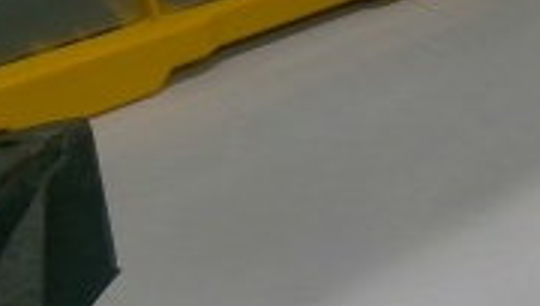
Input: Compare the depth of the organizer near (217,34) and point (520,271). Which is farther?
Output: The organizer near (217,34)
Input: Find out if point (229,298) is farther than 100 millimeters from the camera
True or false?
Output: True
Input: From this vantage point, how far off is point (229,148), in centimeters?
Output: Roughly 24.6 centimeters
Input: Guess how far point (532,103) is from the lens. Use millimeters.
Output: Roughly 244 millimeters
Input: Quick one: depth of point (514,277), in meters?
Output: Roughly 0.175 meters
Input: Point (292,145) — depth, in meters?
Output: Roughly 0.242 meters
